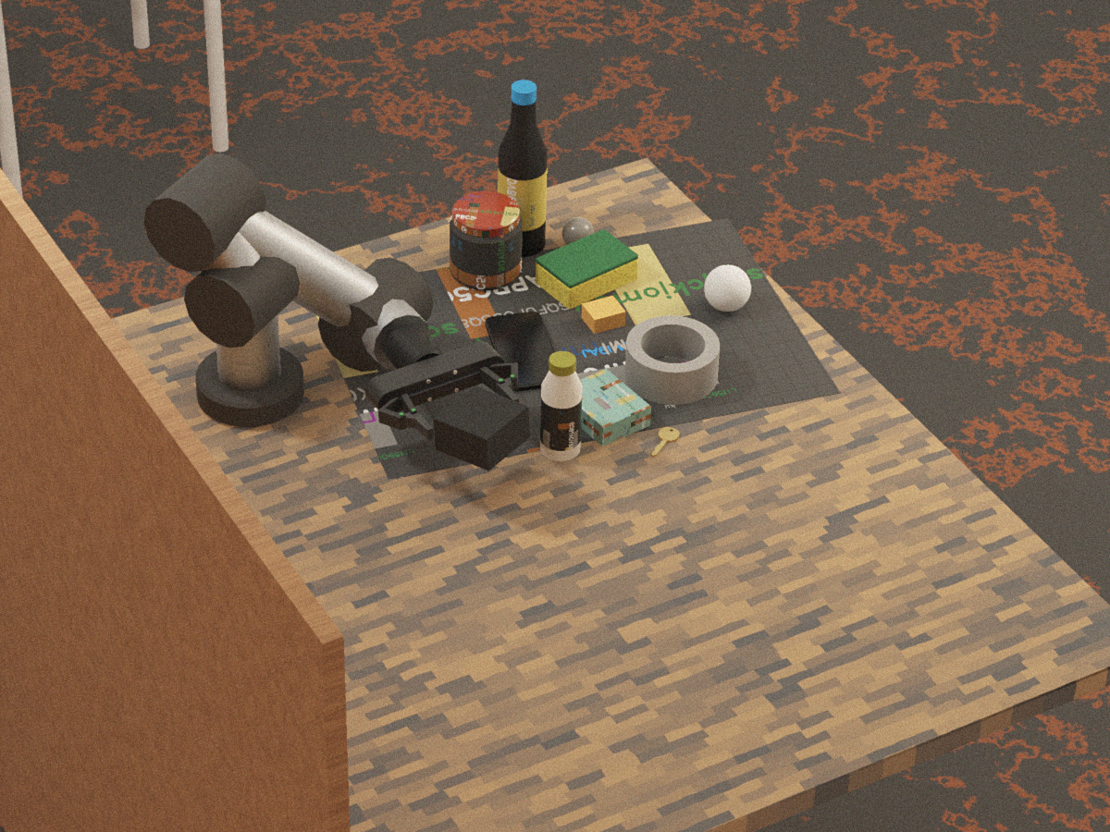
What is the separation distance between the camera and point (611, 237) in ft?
12.03

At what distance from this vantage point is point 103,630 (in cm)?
314.6

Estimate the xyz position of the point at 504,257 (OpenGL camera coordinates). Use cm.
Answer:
(-6.1, 19.3, -360.8)

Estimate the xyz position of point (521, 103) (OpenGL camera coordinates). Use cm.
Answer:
(-4.1, 37.7, -357.1)

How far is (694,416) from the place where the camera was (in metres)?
3.46

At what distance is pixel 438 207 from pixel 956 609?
2076 mm

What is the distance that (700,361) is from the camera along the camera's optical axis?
3.46 meters

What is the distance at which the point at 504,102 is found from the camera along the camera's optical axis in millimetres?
5362

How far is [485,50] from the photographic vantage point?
5.50 m

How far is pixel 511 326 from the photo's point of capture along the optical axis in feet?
11.71

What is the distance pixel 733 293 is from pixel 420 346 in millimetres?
423

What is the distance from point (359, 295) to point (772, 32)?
90.91 inches

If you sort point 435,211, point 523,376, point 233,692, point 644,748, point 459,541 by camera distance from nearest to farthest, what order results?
point 233,692 < point 644,748 < point 459,541 < point 523,376 < point 435,211

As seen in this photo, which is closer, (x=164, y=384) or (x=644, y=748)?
(x=644, y=748)

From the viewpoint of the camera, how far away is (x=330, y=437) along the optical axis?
3.41 m

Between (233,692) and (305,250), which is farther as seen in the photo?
(305,250)

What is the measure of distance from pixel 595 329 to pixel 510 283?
0.449 ft
